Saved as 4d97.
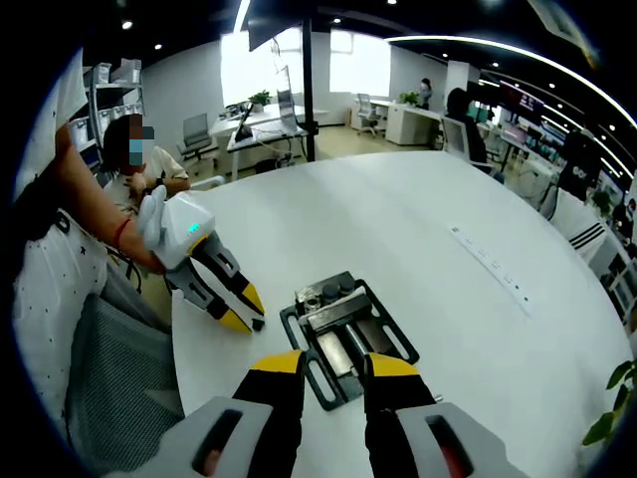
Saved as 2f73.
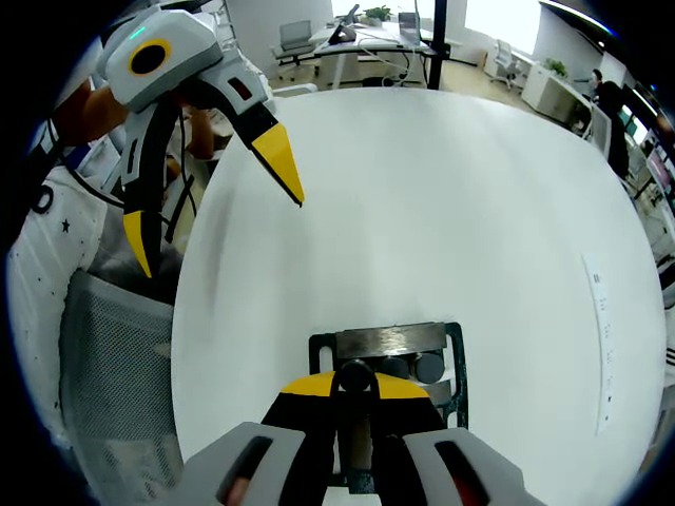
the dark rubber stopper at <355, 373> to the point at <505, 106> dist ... 682 millimeters
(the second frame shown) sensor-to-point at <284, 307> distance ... 210 millimeters
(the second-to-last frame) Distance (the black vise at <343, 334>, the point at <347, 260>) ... 152 millimeters
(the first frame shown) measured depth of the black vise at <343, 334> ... 238 millimeters
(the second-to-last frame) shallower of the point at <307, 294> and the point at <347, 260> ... The point at <307, 294>
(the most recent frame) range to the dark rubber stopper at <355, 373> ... 116 millimeters
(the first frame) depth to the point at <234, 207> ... 493 millimeters
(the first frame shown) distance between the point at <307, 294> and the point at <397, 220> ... 286 millimeters
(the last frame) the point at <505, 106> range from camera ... 361 millimeters
